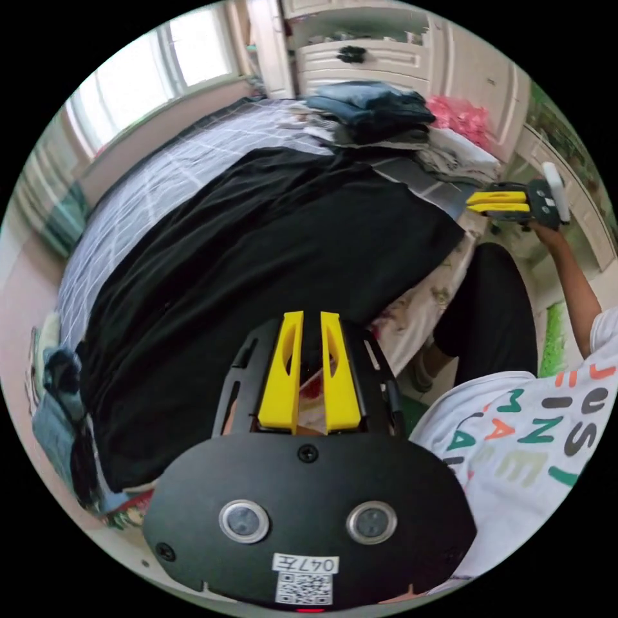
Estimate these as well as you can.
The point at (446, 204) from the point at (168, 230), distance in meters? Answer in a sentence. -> I'd say 0.839 m.
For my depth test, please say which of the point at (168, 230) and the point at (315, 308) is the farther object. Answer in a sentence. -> It would be the point at (168, 230).
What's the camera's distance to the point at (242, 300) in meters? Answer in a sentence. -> The point at (242, 300) sits about 0.293 m away.
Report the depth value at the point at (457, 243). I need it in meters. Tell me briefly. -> Depth: 0.348 m.
